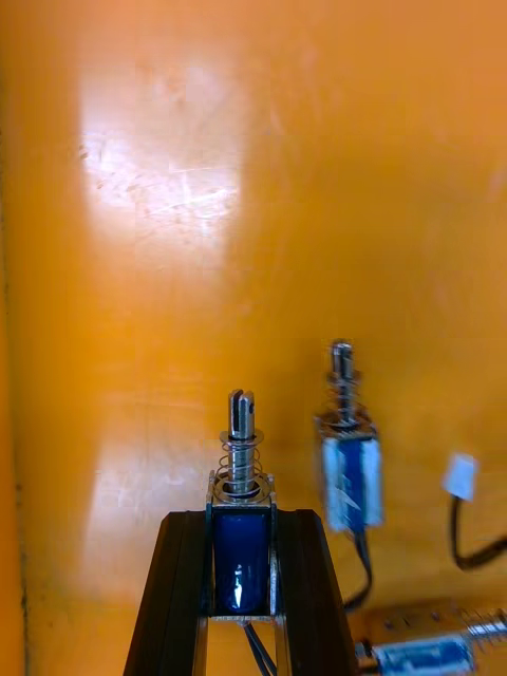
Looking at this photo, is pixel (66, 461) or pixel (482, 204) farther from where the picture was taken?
pixel (66, 461)

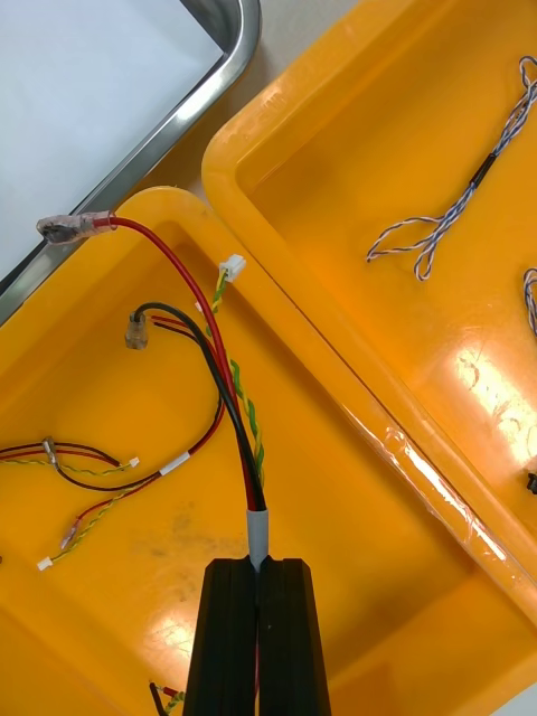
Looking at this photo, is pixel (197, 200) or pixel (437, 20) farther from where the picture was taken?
pixel (437, 20)

